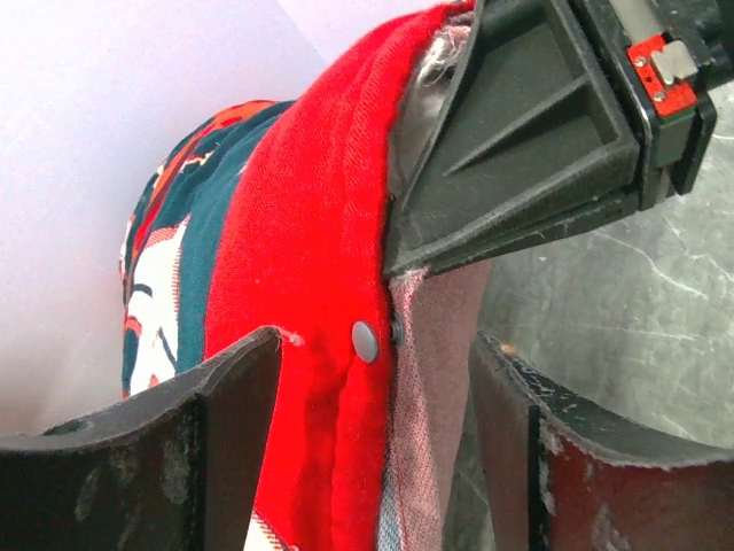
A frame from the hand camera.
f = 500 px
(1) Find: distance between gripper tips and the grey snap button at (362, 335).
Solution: 0.6 in
